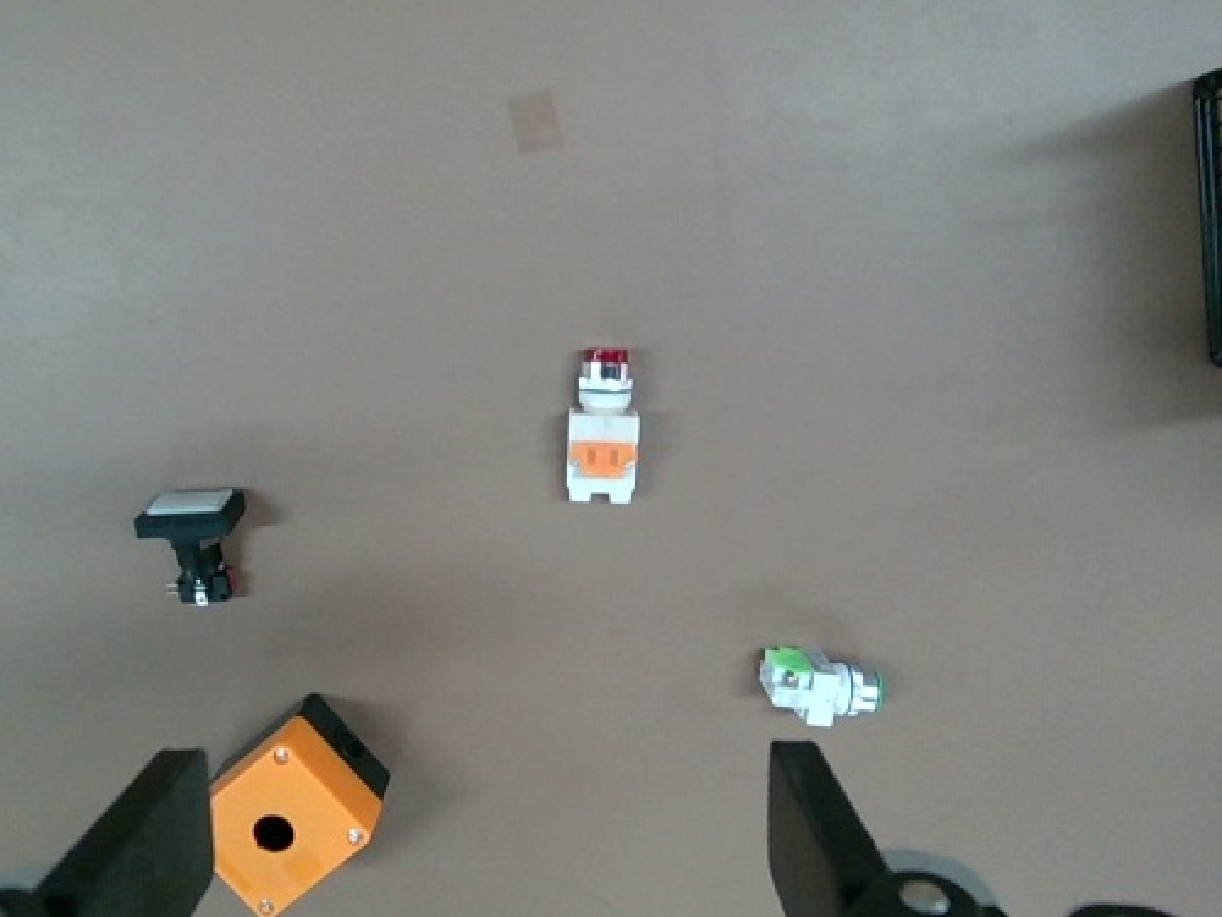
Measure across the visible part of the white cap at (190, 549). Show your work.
True size ≈ 6.5 cm
Opposite edges: (190, 490), (190, 605)
Size in the image = 605 - 490 = 115 px
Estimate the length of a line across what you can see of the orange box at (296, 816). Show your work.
True size ≈ 7.9 cm
Opposite edges: (242, 753), (339, 866)
Size in the image = √((339 - 242)² + (866 - 753)²) = 149 px
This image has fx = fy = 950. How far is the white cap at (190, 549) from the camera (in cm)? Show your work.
Depth = focal length · true size / size in the image = 950 · 6.5 / 115 = 53.7 cm
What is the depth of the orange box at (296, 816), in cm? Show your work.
Depth = focal length · true size / size in the image = 950 · 7.9 / 149 = 50.4 cm
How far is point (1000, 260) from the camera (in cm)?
51.2
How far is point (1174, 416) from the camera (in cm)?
52.5
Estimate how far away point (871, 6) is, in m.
0.49
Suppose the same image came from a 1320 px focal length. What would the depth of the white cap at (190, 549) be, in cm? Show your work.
Depth = focal length · true size / size in the image = 1320 · 6.5 / 115 = 74.6 cm
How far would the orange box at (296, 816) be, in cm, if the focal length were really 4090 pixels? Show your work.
Depth = focal length · true size / size in the image = 4090 · 7.9 / 149 = 216.9 cm
